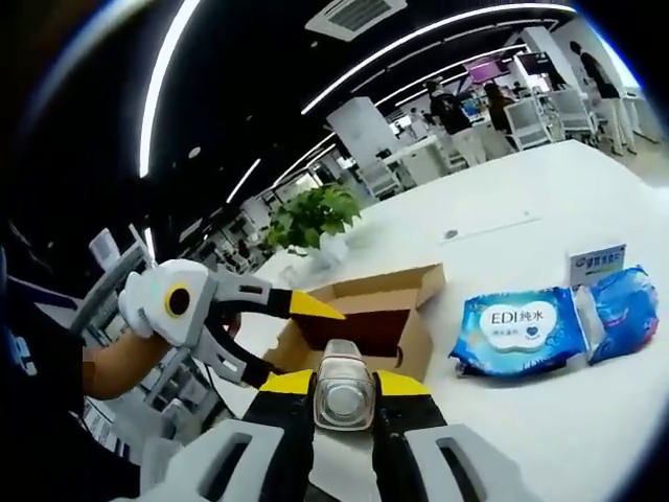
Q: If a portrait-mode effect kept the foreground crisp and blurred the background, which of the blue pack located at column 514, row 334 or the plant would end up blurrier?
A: The plant.
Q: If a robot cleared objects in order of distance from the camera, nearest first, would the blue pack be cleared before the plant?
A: Yes.
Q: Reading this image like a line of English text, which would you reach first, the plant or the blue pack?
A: The plant.
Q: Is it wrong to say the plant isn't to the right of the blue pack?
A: No.
